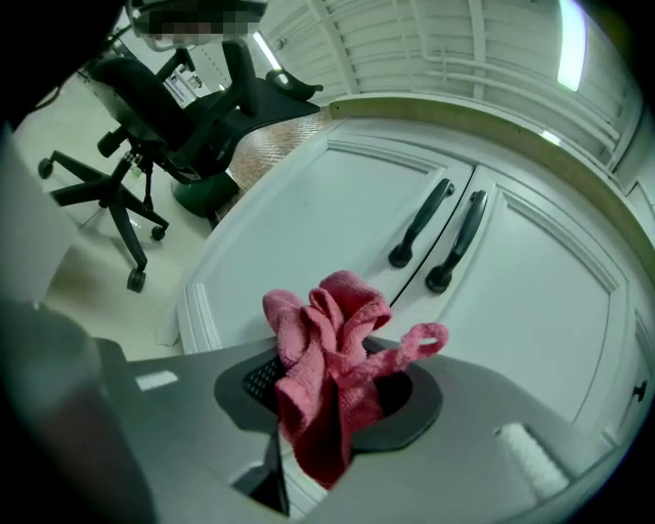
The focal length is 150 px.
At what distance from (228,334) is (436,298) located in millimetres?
228

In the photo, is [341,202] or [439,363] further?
[341,202]

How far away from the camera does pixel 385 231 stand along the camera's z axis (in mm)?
147

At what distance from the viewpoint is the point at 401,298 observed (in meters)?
0.11

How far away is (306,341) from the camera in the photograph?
0.276 ft

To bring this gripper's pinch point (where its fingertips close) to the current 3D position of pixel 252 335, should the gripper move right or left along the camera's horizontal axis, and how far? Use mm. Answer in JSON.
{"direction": "left", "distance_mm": 78}

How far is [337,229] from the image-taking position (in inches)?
6.75

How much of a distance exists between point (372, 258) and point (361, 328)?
71mm

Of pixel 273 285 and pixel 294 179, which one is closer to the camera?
pixel 273 285

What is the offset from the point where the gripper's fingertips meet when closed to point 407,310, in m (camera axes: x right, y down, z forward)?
(0.068, -0.012, 0.001)

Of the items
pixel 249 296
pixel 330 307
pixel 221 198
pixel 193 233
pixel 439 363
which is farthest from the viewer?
pixel 221 198

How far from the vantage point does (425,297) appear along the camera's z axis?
106 millimetres

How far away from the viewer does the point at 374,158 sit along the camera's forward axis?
0.21 metres

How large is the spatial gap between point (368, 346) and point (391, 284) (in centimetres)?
5.9

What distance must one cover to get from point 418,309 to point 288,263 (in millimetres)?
139

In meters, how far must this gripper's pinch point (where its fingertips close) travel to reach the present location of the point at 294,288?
0.06

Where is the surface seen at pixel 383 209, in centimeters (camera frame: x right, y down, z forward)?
(6.0, -5.3, 16.1)

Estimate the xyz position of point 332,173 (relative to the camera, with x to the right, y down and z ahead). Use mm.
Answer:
(5, -130, 222)

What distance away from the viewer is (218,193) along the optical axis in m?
1.33

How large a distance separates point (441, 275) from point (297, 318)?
0.11 meters

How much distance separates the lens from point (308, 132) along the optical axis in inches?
62.46

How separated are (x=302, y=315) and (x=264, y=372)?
4.0 centimetres

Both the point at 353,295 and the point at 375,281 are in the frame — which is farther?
the point at 375,281

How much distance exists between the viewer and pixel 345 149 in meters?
0.24

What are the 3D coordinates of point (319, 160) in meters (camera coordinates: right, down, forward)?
(-0.017, -0.176, 0.252)

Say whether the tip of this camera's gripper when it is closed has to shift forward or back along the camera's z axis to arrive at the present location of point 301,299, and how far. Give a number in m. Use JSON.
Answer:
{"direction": "forward", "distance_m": 0.043}

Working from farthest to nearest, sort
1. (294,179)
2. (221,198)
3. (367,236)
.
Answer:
1. (221,198)
2. (294,179)
3. (367,236)
